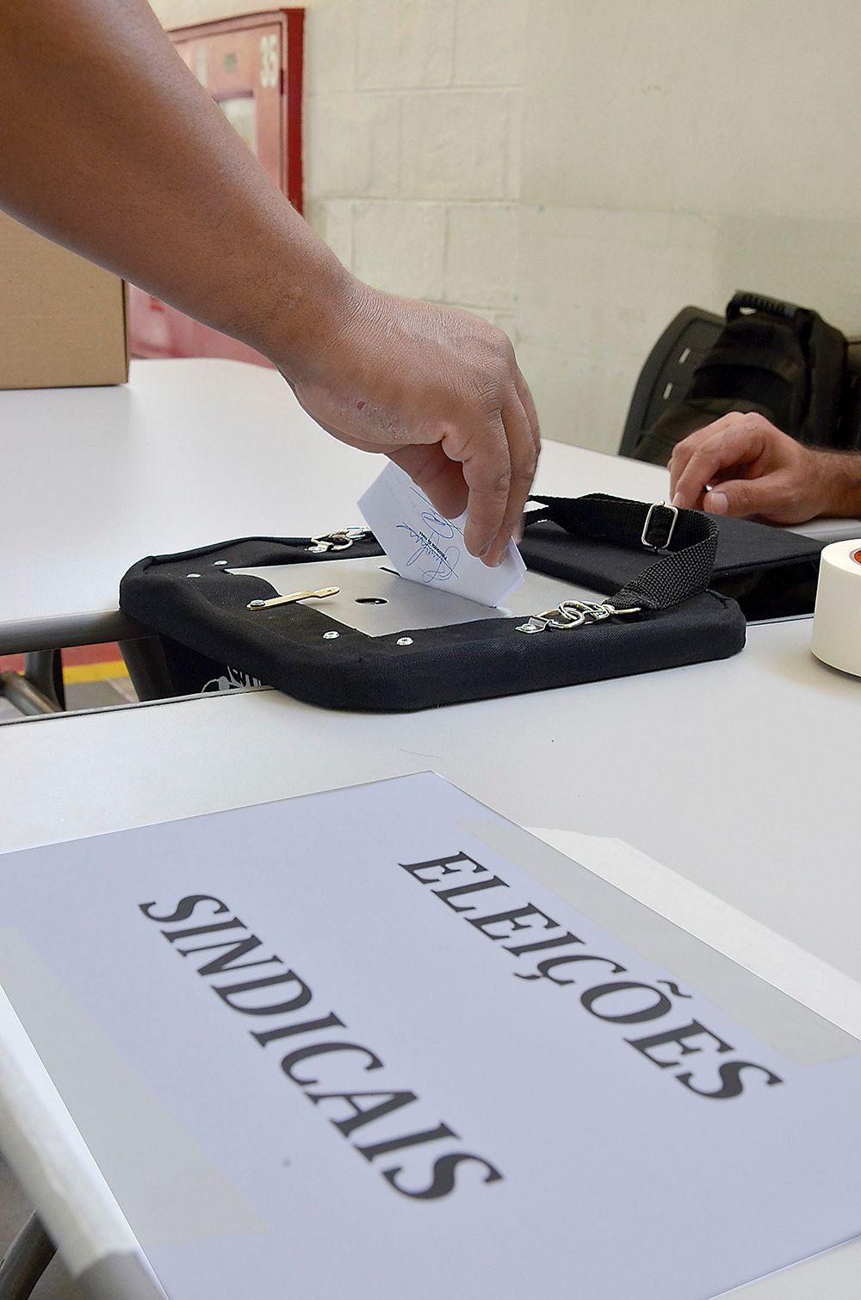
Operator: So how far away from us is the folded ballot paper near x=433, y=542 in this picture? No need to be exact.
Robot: 4 ft
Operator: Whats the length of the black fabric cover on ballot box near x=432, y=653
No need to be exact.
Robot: 1 ft
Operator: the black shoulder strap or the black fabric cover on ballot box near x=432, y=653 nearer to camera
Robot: the black fabric cover on ballot box
